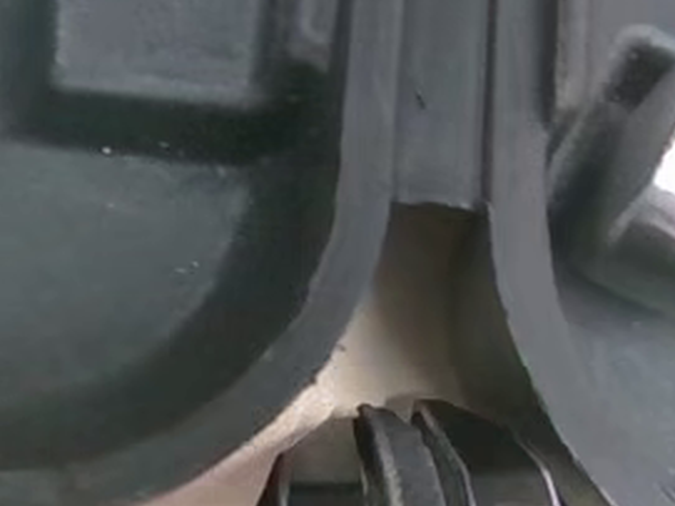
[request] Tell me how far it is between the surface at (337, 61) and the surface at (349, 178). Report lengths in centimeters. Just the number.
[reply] 1.2
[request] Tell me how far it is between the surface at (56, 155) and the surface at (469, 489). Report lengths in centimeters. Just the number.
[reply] 5.3
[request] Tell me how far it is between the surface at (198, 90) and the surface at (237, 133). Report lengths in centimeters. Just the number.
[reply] 0.6
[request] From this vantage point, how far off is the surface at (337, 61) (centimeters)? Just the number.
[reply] 8.6
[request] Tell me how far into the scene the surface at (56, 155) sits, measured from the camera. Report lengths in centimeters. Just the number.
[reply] 9.9
